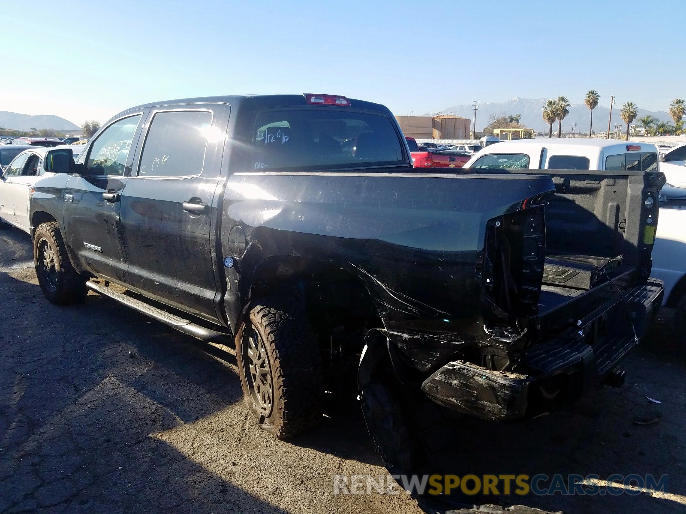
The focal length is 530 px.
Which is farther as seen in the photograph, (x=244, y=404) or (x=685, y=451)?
(x=244, y=404)

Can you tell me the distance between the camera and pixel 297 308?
3230 mm

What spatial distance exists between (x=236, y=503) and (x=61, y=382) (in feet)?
7.25

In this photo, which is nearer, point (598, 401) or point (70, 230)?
point (598, 401)

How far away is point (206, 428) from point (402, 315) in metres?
1.84

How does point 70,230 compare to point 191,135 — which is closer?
point 191,135

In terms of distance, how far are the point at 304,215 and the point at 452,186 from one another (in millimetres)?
872

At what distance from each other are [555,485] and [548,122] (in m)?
68.4

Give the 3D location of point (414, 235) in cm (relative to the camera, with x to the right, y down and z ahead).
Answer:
(32, -10, 237)

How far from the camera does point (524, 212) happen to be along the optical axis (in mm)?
2203

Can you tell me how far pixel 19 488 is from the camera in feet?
9.57

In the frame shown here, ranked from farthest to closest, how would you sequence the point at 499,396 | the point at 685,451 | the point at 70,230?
the point at 70,230
the point at 685,451
the point at 499,396

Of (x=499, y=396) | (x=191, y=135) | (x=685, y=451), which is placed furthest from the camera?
(x=191, y=135)

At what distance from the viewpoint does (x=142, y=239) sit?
13.6 ft

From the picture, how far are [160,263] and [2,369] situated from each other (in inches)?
69.8

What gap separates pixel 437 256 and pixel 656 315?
2.35 metres

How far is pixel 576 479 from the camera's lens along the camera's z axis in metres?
2.97

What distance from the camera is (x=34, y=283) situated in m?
7.13

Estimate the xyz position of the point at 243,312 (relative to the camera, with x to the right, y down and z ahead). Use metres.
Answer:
(-0.63, 0.35, 3.34)

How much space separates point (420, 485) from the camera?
2.63 m

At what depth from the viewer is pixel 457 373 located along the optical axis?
7.48ft

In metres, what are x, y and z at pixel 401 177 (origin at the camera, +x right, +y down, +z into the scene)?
(0.27, -0.37, 2.47)

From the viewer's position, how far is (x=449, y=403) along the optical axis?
7.77ft
